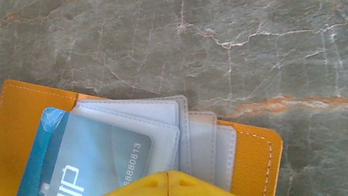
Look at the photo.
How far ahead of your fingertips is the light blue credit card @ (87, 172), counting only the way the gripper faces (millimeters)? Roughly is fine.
~6 mm

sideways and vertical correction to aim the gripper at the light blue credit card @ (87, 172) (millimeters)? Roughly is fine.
left by 34 mm, up by 0 mm

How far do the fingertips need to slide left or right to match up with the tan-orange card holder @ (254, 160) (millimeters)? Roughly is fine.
right by 31 mm

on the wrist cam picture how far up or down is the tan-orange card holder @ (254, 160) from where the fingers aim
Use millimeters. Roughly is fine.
up by 12 mm

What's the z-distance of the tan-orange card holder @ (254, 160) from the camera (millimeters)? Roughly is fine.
~87 mm

